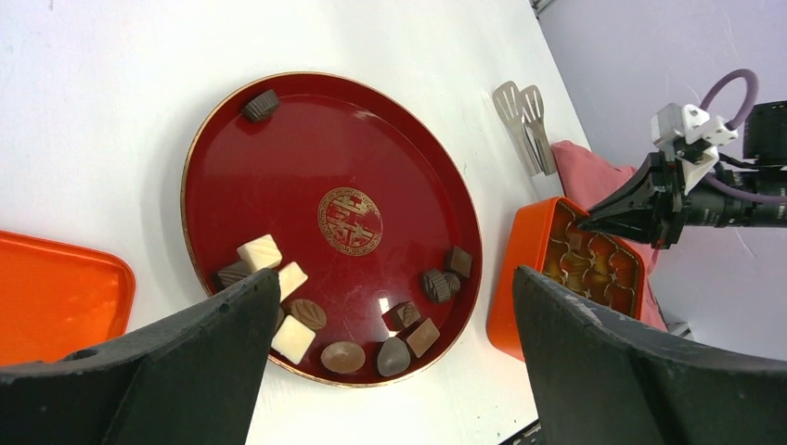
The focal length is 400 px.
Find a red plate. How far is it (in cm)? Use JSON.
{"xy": [342, 150], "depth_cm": 41.1}
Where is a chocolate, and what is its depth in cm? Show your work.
Location: (342, 357)
Endpoints: (320, 357), (365, 357)
Size in the image = 365 - 320 = 45 px
True size ≈ 3.6 cm
Distance = focal length × true size / size in the image = 400 × 3.6 / 45 = 32.0 cm
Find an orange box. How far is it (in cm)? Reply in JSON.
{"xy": [591, 263], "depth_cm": 50.4}
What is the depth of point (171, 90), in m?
0.33
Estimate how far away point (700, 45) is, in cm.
67.2
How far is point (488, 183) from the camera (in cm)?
53.4
